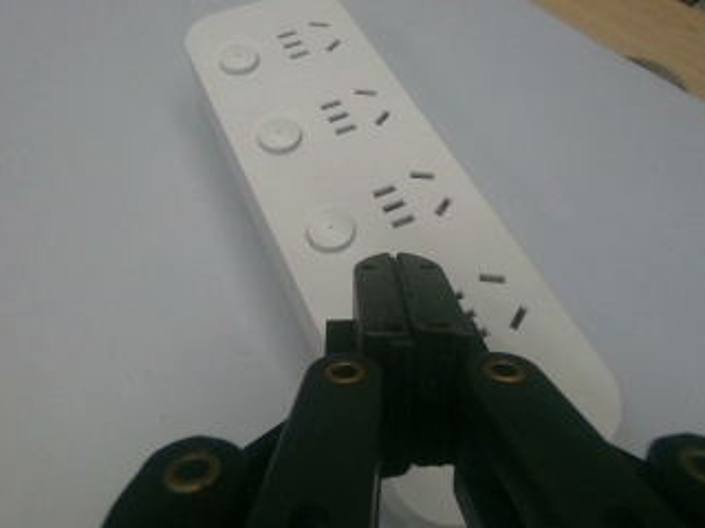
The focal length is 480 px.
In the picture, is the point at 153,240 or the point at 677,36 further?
the point at 677,36

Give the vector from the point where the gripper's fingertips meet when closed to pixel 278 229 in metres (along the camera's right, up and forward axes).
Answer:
(-0.029, 0.017, 0.033)

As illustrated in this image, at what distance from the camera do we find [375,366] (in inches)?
2.82

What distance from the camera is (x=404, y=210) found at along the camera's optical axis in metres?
0.150

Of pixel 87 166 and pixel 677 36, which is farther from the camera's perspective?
pixel 677 36

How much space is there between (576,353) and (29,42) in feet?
0.877

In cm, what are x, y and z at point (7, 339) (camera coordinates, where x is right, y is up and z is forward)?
(-11.6, -2.6, 15.7)

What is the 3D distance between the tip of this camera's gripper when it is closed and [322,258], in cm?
3.4

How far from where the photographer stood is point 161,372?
15.5 cm

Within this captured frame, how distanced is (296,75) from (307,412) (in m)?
0.144

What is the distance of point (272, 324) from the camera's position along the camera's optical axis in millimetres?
165

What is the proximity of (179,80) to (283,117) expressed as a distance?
8.1 centimetres

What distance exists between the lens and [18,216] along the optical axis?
0.179 meters

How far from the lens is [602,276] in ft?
0.591

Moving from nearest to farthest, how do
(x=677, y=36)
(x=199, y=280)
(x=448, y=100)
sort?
(x=199, y=280), (x=448, y=100), (x=677, y=36)

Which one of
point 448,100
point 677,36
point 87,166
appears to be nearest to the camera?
point 87,166

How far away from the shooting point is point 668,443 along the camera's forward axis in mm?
59

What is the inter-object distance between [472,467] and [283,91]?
0.470 feet

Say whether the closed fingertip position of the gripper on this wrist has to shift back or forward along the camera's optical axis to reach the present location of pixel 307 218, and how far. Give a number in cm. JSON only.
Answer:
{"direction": "forward", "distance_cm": 3.5}

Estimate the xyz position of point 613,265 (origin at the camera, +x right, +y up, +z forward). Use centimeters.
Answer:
(9.8, 0.0, 18.3)

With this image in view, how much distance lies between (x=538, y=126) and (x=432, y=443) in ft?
0.580

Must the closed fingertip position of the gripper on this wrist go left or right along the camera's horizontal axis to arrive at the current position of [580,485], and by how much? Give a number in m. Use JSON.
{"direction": "right", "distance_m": 0.018}

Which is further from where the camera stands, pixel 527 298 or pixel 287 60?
pixel 287 60

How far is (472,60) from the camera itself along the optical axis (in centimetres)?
23.0

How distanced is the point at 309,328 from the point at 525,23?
0.664 ft

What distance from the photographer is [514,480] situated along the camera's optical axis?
56 millimetres

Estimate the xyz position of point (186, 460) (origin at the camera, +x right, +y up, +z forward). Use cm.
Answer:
(-2.0, -2.4, 5.7)
